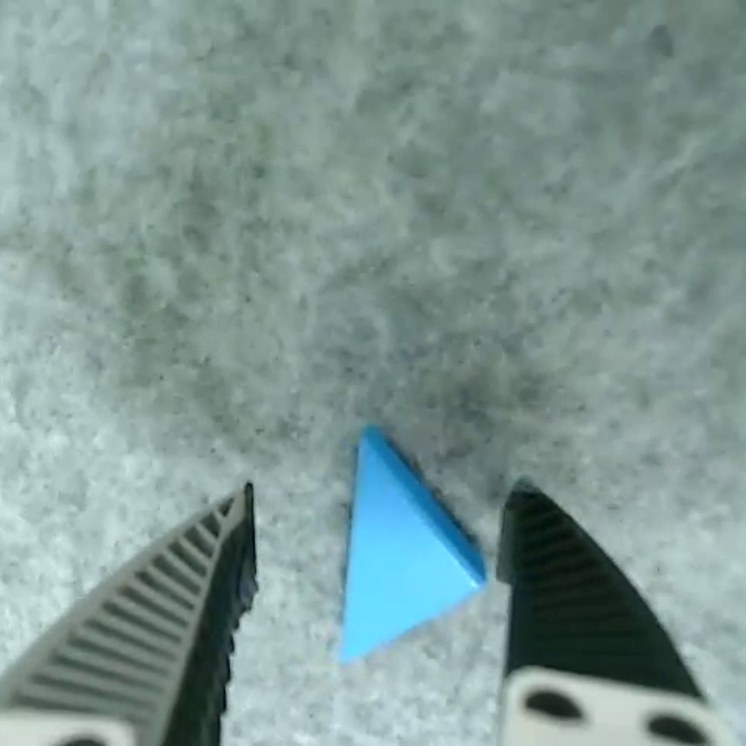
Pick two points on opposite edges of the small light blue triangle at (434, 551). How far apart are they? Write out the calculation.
Physical size: about 2.4 cm
Edges: (349, 543), (482, 556)
Size in pixels = sqrt((482 - 349)^2 + (556 - 543)^2) = 134 px
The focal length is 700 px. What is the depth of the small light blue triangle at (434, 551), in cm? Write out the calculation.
Depth = focal length * physical size / size in pixels = 700 * 2.4 / 134 = 12.5 cm
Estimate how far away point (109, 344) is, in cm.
13.1
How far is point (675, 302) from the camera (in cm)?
10.7
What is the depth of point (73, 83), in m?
0.117
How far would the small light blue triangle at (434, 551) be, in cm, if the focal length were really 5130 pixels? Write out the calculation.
Depth = focal length * physical size / size in pixels = 5130 * 2.4 / 134 = 91.9 cm
